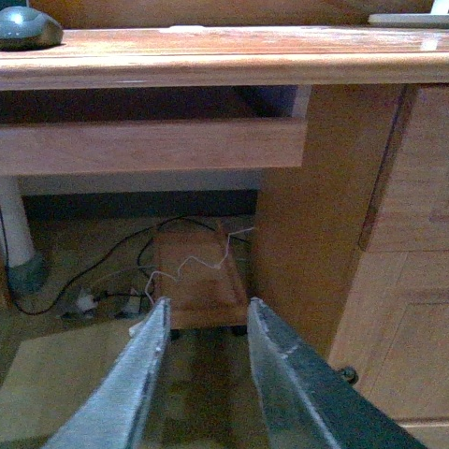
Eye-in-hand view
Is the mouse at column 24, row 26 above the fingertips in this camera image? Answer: Yes.
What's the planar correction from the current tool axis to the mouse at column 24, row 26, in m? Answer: Move 0.164 m to the left and 0.060 m up.
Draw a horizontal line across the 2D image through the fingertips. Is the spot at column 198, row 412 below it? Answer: Yes.
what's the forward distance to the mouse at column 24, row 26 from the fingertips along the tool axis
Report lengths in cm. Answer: Around 35.4 cm to go.
